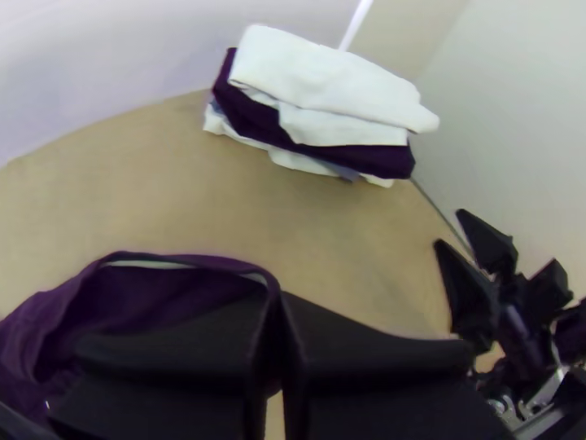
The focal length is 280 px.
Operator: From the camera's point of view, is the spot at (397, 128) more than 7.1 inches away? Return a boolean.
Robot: True
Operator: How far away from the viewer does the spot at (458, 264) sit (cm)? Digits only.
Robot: 20.7
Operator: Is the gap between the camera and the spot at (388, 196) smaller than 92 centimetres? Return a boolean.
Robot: True
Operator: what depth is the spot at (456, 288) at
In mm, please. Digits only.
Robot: 208
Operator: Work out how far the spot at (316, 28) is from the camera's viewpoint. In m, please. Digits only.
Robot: 0.624
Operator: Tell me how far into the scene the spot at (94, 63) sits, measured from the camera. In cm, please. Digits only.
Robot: 33.0
